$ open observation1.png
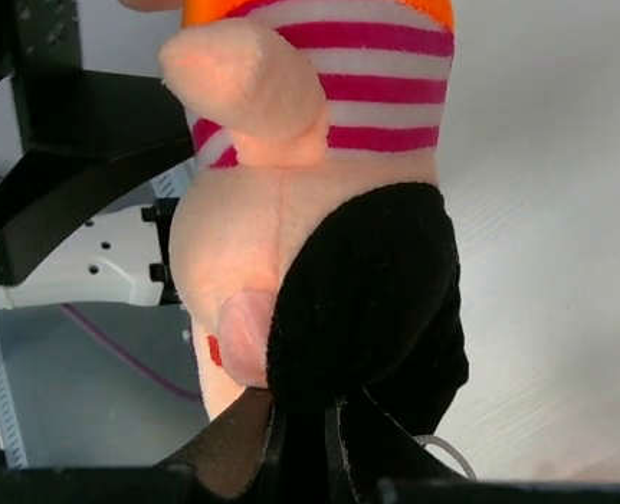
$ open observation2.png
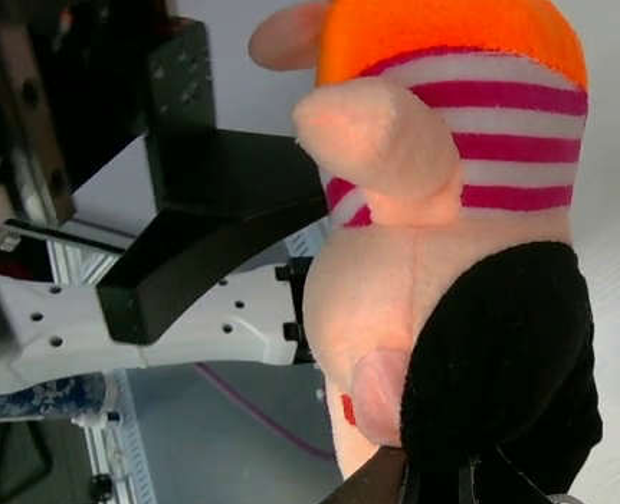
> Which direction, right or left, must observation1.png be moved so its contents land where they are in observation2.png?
right
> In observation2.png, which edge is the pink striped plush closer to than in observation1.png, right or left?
right
